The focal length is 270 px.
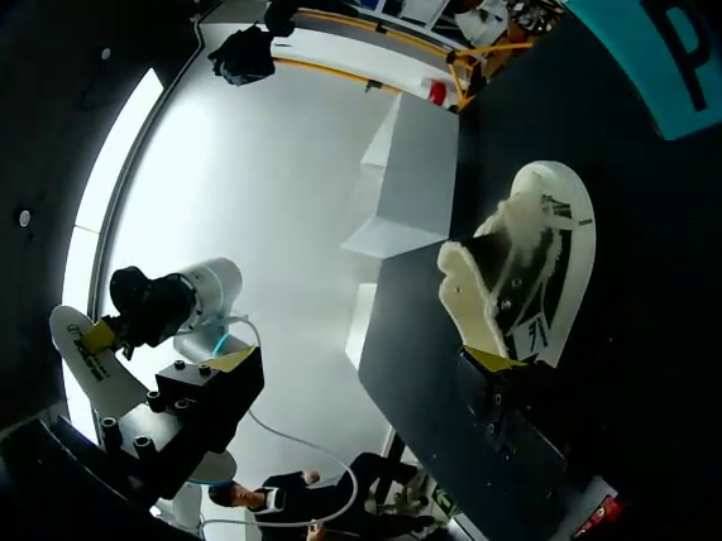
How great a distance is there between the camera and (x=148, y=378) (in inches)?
51.89

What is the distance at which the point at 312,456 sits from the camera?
1604 mm

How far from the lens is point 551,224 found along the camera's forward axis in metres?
0.173

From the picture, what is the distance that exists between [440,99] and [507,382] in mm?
2373

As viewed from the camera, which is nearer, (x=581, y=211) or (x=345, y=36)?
(x=581, y=211)

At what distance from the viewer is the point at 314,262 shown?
5.353ft

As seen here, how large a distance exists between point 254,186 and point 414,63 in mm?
1575

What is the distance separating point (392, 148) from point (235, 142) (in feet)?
5.175

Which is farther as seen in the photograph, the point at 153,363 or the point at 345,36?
the point at 345,36

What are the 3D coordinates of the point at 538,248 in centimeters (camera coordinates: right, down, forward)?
(14.0, -1.6, 17.8)

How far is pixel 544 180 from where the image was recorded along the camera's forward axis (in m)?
0.182

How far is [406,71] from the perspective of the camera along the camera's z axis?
5.724 feet

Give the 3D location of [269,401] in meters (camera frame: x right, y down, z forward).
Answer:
(-0.599, 0.870, 1.544)

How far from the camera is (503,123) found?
0.331 meters

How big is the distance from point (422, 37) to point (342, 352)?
2520 millimetres

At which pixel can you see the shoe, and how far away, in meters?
(524, 276), 0.178 meters

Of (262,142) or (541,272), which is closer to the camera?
(541,272)

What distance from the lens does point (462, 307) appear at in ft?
0.793
